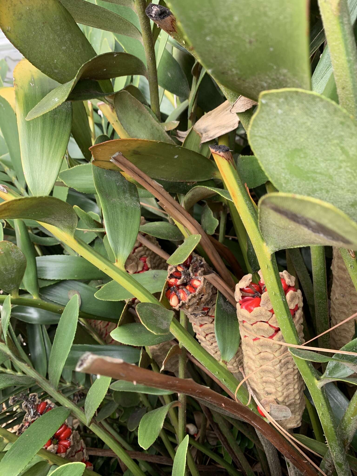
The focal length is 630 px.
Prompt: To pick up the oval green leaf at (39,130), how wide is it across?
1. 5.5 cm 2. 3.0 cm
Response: 1. 5.5 cm

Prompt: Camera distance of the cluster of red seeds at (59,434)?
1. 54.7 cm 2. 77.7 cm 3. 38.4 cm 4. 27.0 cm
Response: 2. 77.7 cm

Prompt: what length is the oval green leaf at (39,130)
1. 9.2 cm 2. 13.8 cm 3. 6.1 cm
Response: 2. 13.8 cm

